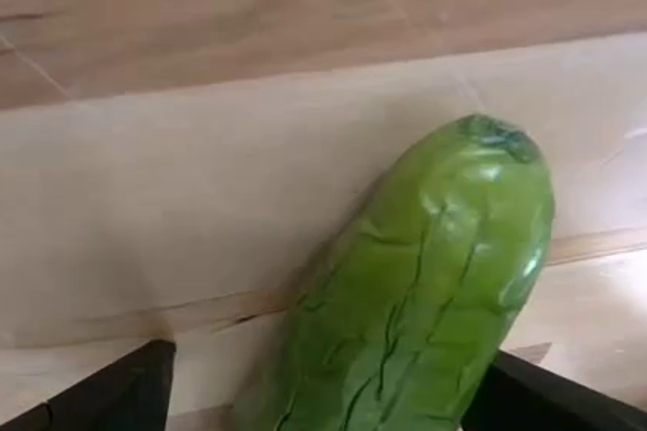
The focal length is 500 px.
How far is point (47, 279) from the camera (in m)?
0.087
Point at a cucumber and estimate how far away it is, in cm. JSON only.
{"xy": [344, 418], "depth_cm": 8.9}
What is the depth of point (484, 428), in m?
0.090
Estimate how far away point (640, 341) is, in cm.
15.3
